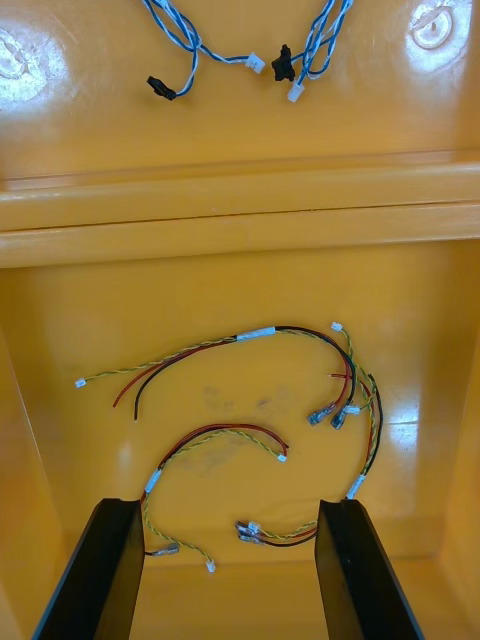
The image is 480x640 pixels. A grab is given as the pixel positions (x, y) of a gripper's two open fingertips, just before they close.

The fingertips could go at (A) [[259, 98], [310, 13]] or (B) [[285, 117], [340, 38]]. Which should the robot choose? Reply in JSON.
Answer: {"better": "A", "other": "slips"}

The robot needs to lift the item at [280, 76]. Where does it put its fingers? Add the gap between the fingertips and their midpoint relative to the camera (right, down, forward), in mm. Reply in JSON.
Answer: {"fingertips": [[267, 17], [309, 117]], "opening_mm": 48, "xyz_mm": [28, -122, 191]}

